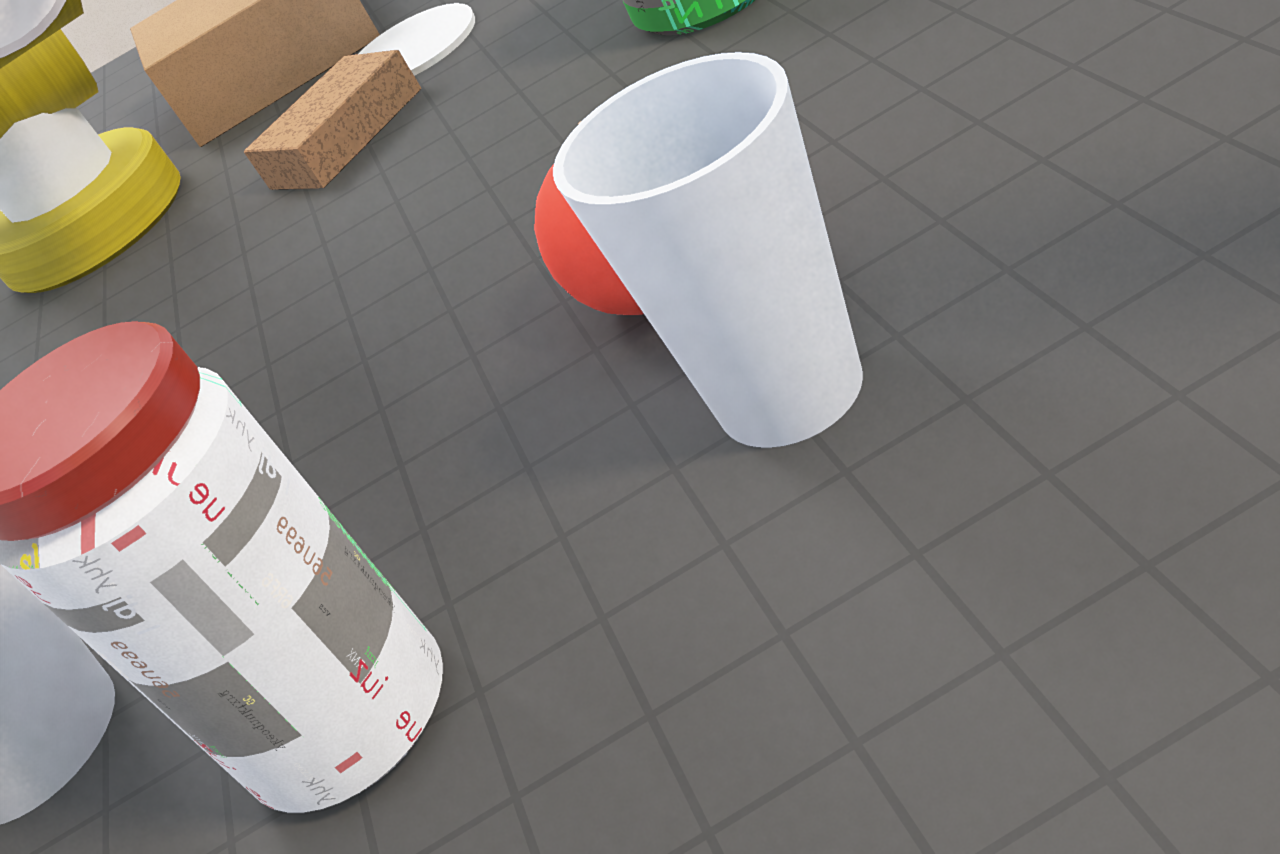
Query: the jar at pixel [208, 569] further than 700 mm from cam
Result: nope
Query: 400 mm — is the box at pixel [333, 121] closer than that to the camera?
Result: nope
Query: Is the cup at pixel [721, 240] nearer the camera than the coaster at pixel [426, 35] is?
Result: yep
